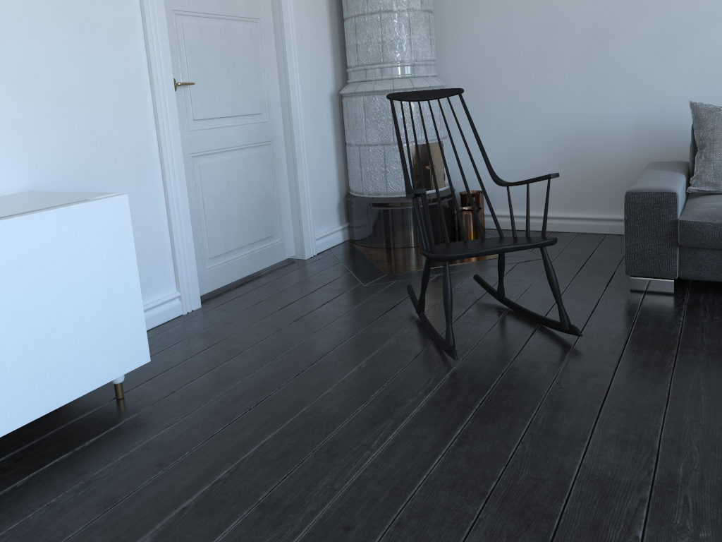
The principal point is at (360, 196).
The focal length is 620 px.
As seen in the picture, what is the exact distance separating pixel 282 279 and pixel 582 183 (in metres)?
2.04

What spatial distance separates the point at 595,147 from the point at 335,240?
5.92 ft

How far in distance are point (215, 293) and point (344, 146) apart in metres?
1.50

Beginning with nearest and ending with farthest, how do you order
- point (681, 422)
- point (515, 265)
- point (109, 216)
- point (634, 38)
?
point (681, 422) < point (109, 216) < point (515, 265) < point (634, 38)

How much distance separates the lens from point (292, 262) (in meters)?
3.92

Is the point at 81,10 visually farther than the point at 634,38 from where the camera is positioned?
No

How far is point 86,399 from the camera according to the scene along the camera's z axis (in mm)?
2234

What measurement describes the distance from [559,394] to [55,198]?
225 inches

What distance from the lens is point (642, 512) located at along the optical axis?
1440 millimetres

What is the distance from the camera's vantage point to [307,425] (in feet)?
6.38

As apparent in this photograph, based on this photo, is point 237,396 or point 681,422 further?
point 237,396

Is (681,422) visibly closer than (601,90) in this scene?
Yes

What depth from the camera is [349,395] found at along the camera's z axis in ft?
6.94

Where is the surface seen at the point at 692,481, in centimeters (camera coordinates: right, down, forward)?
(82, 70, 154)

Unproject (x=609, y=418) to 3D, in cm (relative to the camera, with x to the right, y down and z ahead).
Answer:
(74, 66, 185)

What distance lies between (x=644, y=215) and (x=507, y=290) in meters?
0.72

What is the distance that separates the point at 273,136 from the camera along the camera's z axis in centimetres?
379

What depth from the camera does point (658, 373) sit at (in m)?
2.10

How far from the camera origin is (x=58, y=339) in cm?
192

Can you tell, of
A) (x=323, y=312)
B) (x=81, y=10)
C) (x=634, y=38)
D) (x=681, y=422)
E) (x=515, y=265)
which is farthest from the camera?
(x=634, y=38)

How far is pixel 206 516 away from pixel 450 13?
141 inches

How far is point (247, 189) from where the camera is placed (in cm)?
358

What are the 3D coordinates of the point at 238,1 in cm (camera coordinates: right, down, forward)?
(-69, -110, 349)
